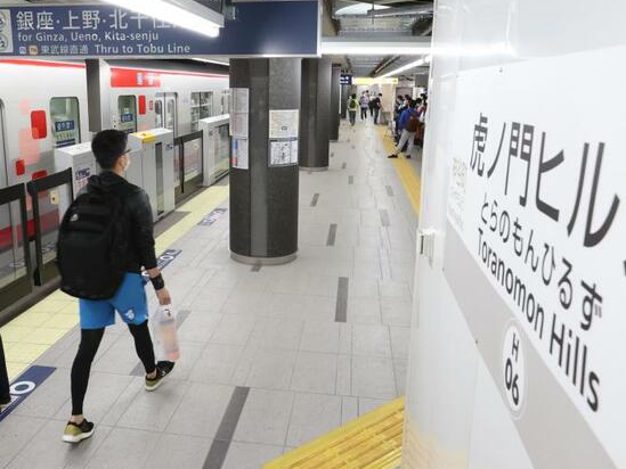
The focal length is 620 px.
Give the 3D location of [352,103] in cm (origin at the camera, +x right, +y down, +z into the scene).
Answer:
(186, -624, 2968)

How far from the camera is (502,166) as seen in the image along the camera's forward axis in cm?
120

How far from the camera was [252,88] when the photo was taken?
638 cm

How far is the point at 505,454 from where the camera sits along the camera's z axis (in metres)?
1.12

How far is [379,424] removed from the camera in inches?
143

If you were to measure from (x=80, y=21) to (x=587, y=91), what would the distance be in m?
4.88

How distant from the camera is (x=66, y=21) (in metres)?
4.87

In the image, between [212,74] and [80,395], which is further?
[212,74]

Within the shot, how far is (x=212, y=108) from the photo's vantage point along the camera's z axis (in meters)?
14.3

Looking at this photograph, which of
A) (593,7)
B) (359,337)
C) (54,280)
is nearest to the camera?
(593,7)

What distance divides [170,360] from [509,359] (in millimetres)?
3123

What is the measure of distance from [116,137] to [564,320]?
2.82 m

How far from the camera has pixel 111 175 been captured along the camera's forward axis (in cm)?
320

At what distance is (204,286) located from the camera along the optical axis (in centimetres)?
599

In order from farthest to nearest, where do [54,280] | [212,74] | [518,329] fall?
[212,74] > [54,280] > [518,329]

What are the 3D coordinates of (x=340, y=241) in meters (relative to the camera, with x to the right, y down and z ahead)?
(0.34, 0.09, 7.85)

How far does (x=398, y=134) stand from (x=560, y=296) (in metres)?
19.3

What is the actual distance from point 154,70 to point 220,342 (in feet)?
21.4

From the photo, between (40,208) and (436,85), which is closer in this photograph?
(436,85)

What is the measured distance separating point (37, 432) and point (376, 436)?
1.92 meters

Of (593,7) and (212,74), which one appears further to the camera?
(212,74)

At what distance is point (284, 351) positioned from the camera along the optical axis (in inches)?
181

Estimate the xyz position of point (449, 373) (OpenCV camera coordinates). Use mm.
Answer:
(366, 376, 1699)
